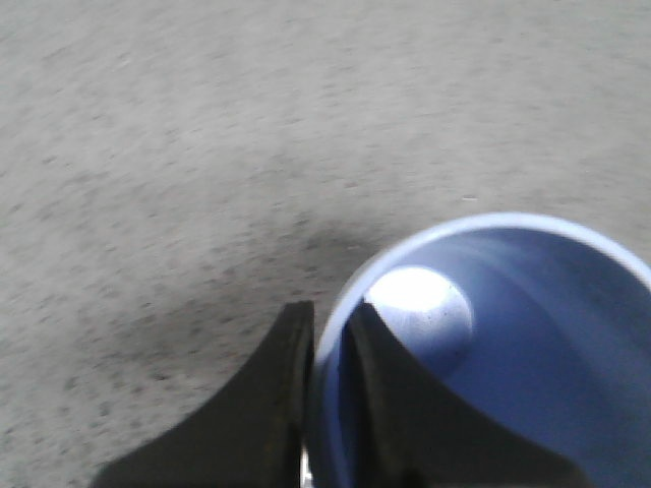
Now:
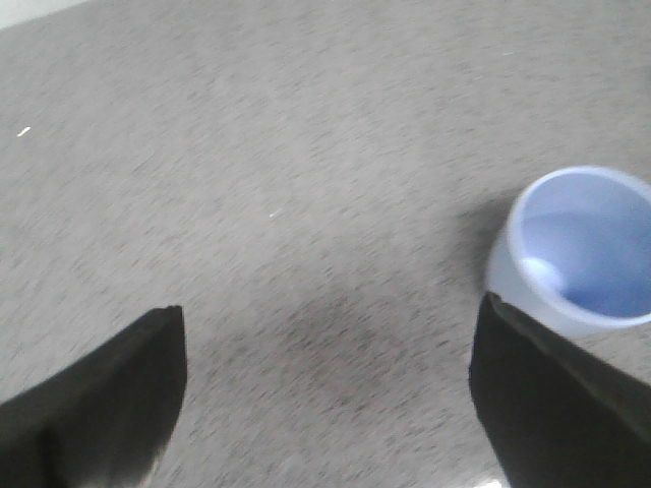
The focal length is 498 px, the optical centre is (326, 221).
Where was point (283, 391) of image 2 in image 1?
hidden
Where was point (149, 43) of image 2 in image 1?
out of view
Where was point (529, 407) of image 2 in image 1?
on the gripper
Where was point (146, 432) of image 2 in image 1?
on the gripper
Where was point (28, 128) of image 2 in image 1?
out of view
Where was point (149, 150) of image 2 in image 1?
[67, 32]
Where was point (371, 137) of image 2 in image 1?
[399, 89]
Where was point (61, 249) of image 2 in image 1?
out of view
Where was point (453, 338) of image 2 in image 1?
hidden
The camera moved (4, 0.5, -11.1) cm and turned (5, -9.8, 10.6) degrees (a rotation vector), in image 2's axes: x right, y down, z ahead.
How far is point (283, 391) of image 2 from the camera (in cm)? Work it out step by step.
Same point in image 1: hidden, so can't triangulate
Estimated depth: about 31.4 cm
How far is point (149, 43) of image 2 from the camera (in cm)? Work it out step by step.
Same point in image 1: out of view, so can't triangulate
Estimated depth: about 42.4 cm
